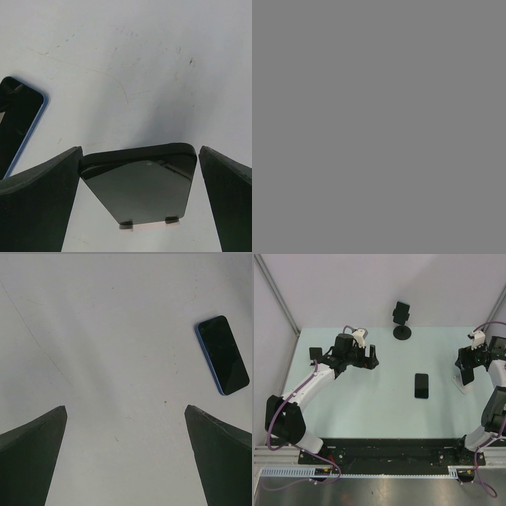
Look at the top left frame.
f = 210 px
Distance (the spot at (146, 139), the phone stand located at (167, 220)) (cm) = 10
which farther the spot at (187, 174) or the phone stand located at (167, 220) = phone stand located at (167, 220)
the spot at (149, 139) camera depth (cm) = 28
the spot at (134, 212) distance from viewpoint (cm) = 19
the spot at (221, 160) or the spot at (149, 11) farther away = spot at (149, 11)
the spot at (146, 139) distance from viewpoint (cm) = 28
depth at the spot at (37, 183) (cm) = 9
